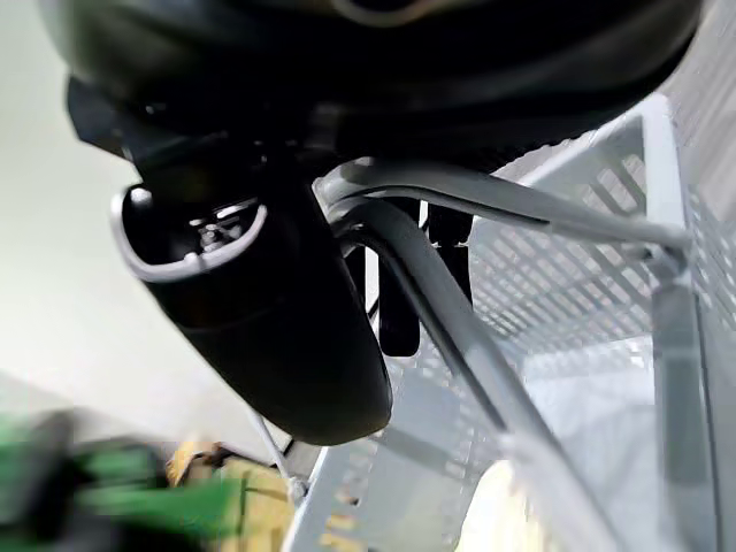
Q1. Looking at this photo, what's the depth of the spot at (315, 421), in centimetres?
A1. about 7.7cm

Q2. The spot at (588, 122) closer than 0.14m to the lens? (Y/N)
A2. Y

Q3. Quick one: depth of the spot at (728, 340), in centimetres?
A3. about 15.6cm

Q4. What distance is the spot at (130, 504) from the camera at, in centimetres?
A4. about 15.3cm

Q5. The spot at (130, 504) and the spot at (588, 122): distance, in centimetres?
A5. about 21.3cm

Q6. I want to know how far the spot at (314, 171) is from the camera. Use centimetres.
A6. about 6.5cm

